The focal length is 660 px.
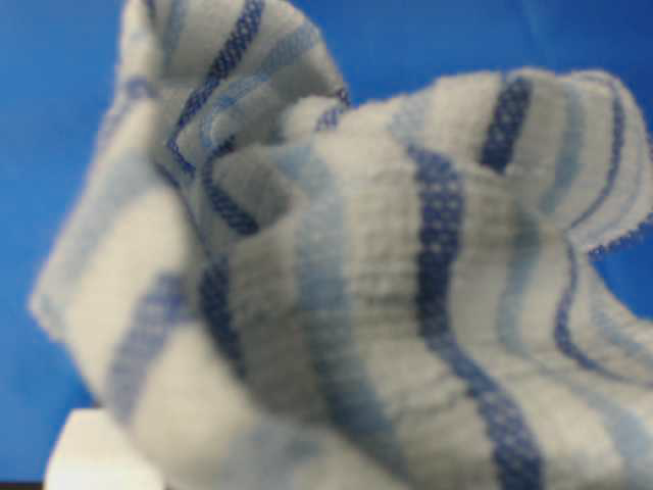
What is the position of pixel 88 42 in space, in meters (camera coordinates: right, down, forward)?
(-0.167, -0.151, 0.474)

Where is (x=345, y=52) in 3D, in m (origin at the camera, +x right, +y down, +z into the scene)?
(0.016, -0.144, 0.474)

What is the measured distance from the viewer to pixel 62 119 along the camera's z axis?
0.434 metres

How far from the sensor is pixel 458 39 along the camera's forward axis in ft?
1.589

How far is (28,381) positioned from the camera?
0.341 metres

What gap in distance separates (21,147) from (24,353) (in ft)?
0.473

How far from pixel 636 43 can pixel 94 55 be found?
39.2 centimetres

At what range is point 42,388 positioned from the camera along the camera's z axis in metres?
0.340

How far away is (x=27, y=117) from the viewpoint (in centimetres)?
43.4

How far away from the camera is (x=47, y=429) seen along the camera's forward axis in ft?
1.079

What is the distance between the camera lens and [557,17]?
499mm

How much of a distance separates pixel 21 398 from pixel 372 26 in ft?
1.127

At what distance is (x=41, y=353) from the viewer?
34.9 centimetres

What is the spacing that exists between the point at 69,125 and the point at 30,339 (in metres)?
0.152

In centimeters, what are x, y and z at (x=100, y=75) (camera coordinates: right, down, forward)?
(-15.3, -12.4, 45.7)

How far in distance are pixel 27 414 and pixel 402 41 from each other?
0.347 meters

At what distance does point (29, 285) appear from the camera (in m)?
0.370

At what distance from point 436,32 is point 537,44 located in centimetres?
7.4
